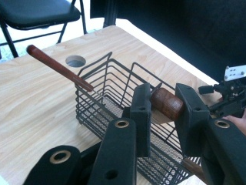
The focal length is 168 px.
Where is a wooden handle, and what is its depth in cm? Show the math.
Location: (168, 103)
Opposite edges: (152, 93), (180, 113)
Size in the image = √((180 - 152)² + (113 - 93)²) = 34 px
Physical size ≈ 1.9 cm
Distance = focal length × physical size / size in the image = 168 × 1.9 / 34 = 9.4 cm
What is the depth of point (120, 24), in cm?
153.4
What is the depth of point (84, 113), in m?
0.33
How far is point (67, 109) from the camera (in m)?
0.34
